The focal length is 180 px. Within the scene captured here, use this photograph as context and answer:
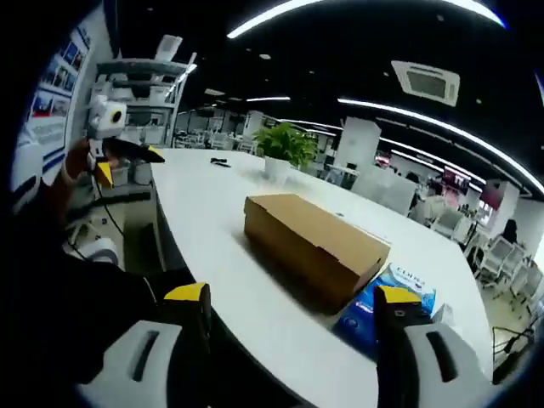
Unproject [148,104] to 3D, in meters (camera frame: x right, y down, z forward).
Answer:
(-1.588, -1.198, 1.374)

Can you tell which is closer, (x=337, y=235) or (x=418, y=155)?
(x=337, y=235)

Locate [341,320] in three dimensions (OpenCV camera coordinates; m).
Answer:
(0.083, 0.165, 0.215)

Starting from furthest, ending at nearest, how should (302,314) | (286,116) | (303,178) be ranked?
1. (286,116)
2. (303,178)
3. (302,314)

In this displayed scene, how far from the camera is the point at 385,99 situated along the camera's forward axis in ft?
9.740

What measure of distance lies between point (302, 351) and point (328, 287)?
11.1 centimetres

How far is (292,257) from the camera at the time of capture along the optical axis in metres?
0.309

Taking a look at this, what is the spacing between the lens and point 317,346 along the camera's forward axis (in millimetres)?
190

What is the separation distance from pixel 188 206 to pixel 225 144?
192.92 inches

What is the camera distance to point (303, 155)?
95.8cm

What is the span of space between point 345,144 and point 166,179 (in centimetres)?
593.0

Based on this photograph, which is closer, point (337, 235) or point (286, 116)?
point (337, 235)

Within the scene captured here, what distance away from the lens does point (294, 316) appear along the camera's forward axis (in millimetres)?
237

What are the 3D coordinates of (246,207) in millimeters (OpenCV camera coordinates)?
(-87, 1, 402)

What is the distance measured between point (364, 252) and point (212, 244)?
298 millimetres

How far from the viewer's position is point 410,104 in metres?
2.608

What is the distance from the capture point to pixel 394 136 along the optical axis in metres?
4.801

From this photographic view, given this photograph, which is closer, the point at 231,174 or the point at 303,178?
the point at 231,174

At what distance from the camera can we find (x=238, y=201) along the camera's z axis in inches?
23.54

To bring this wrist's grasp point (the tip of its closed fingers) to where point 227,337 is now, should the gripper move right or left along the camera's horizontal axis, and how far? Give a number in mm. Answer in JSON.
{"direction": "left", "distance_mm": 87}

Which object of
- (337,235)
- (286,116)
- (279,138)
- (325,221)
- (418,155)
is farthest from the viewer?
(286,116)

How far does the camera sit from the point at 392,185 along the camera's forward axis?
1132 mm

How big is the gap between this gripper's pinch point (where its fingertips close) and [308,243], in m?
0.155

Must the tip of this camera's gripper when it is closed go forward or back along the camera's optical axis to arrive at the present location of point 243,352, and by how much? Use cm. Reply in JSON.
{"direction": "forward", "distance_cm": 4.0}

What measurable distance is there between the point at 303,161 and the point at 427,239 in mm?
803

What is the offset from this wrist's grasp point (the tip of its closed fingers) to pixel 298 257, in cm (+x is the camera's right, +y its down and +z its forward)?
(1.3, 3.0, 17.1)

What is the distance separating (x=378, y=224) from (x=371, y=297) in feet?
1.899
